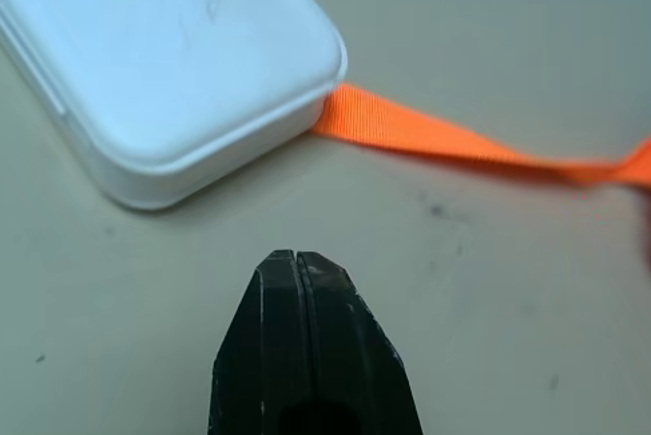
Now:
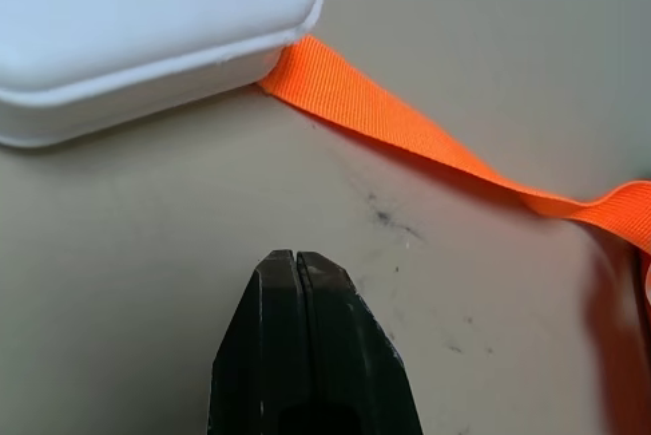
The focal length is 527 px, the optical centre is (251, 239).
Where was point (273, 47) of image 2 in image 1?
[318, 98]
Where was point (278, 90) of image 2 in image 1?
[328, 130]
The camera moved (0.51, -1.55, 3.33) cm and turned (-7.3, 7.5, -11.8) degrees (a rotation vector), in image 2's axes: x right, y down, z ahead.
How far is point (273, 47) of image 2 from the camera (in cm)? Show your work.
Same point in image 1: (318, 98)
Lens distortion: small
With the camera's turn undone = (318, 98) rotated by (7.3, -7.5, 11.8) degrees = (286, 36)
Disparity in x = 286 - 273 = 13 px
Pixels from centre = 286 - 251 = 35 px
Depth = (focal length * move right - pixels from centre * move ahead) / disparity = (527 * 0.51 - 35 * 3.33) / 13 = (268.77 - 116.55) / 13 = 152.22 / 13 = 11.7 cm
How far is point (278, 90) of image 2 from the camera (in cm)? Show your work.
Same point in image 1: (328, 130)
Lens distortion: small
With the camera's turn undone = (328, 130) rotated by (7.3, -7.5, 11.8) degrees = (288, 72)
Disparity in y = 72 - 90 = -18 px
Pixels from centre = 72 - 239 = -167 px
Depth = (focal length * move down - pixels from centre * move ahead) / disparity = (527 * (-1.55) - (-167) * 3.33) / (-18) = (-816.85 - (-556.11)) / (-18) = -260.74 / (-18) = 14.5 cm
